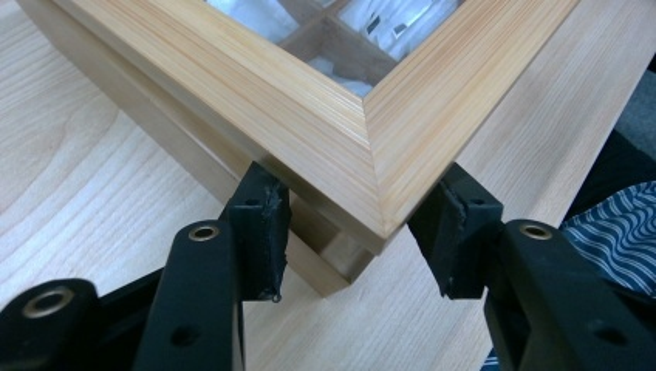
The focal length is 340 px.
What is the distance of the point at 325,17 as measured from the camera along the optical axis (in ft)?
0.47

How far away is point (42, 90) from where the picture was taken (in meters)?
0.20

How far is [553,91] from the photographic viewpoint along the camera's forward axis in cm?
24.5

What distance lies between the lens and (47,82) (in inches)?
7.79

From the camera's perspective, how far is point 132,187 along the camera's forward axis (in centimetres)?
18.1

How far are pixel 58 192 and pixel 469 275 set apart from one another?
20.1 cm

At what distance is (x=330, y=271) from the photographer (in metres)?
0.10

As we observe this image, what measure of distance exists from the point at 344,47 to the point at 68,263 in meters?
0.17

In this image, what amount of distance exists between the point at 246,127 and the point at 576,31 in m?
0.31

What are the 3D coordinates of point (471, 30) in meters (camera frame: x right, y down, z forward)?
(0.043, -0.046, 0.100)

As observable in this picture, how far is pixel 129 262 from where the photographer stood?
0.547 ft

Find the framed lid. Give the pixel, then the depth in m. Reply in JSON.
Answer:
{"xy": [325, 116], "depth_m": 0.085}

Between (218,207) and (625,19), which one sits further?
(625,19)

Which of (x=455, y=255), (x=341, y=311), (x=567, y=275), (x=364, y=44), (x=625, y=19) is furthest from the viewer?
(x=625, y=19)

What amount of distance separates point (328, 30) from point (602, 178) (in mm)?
330

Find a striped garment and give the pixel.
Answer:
[611, 232]

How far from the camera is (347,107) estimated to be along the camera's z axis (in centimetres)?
8.6

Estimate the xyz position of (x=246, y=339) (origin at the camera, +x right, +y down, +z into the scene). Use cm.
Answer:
(-3.9, 7.3, 15.9)

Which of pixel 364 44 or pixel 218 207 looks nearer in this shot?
pixel 364 44
